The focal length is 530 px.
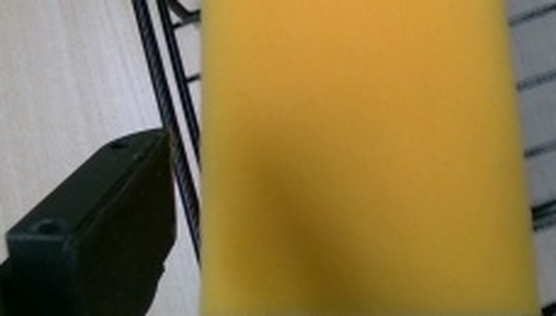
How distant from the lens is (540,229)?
0.531 feet

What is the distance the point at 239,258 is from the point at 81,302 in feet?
0.153

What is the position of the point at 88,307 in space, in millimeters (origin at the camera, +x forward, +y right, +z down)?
(68, -23, 18)

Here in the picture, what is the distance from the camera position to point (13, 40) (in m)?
0.217

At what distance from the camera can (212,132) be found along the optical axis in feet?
0.380

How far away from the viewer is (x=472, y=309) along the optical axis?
0.325 ft

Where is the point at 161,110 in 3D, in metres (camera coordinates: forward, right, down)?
(0.192, -0.041, -0.017)

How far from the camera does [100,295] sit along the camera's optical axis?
0.234ft

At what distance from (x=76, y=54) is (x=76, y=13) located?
1.7cm

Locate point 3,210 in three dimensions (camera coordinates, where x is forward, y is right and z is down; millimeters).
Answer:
(208, -103, 19)

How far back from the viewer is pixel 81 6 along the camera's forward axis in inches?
8.32

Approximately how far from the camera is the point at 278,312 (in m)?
0.108

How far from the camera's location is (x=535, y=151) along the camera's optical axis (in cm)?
16.6

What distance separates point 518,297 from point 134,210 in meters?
0.070

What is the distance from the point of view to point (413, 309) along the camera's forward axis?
0.102 metres

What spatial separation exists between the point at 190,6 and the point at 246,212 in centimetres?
11.5
